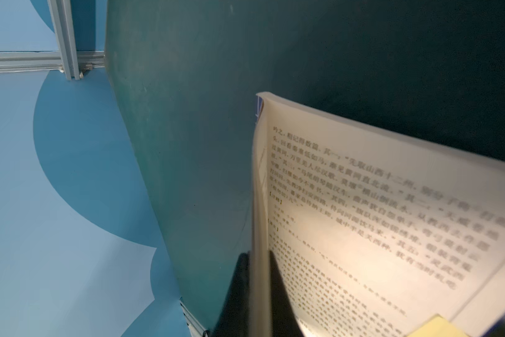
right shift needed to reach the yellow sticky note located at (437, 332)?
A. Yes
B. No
A.
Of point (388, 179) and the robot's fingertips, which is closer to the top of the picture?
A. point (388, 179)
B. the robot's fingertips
A.
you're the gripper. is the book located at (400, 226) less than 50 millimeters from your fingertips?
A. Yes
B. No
B.
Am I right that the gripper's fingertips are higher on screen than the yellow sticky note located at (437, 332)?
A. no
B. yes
B.
